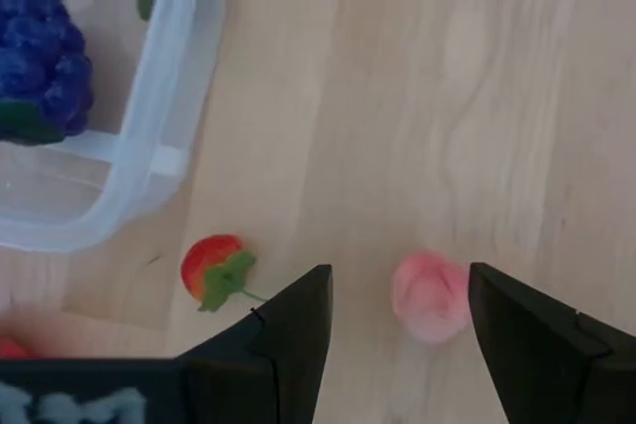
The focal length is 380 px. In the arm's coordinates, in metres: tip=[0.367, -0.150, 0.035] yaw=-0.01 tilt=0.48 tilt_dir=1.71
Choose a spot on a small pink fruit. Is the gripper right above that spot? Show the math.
Small pink fruit: at (430, 295)
Going straight down, the gripper lands at: (397, 275)
Error right in the picture: about 0.011 m
Error up in the picture: about -0.006 m
Picture right, in the arm's axes = (cos(yaw), sin(yaw)) = (cos(-0.01), sin(-0.01)) = (1.000, -0.010)
Picture up, in the arm's axes = (-sin(yaw), cos(yaw)) = (0.010, 1.000)
Move = error right * picture right + error up * picture up = 0.011 * (1.000, -0.010) + (-0.006) * (0.010, 1.000) = (0.011, -0.006) m
Goal = tip + move = (0.367, -0.150) + (0.011, -0.006) = (0.378, -0.156) m
Distance to move = sqrt(0.011^2 + (-0.006)^2) = 0.013 m
Lined up (within 0.02 m)? 0.013 < 0.02, so yes
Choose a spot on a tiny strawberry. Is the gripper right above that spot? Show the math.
Tiny strawberry: at (214, 271)
Going straight down, the gripper lands at: (397, 275)
Error right in the picture: about -0.066 m
Error up in the picture: about 0.000 m
Picture right, in the arm's axes = (cos(yaw), sin(yaw)) = (cos(-0.01), sin(-0.01)) = (1.000, -0.010)
Picture up, in the arm's axes = (-sin(yaw), cos(yaw)) = (0.010, 1.000)
Move = error right * picture right + error up * picture up = -0.066 * (1.000, -0.010) + 0.000 * (0.010, 1.000) = (-0.066, 0.001) m
Goal = tip + move = (0.367, -0.150) + (-0.066, 0.001) = (0.301, -0.149) m
Distance to move = sqrt((-0.066)^2 + 0.001^2) = 0.066 m
Lined up (within 0.02 m)? 0.066 >= 0.02, so no
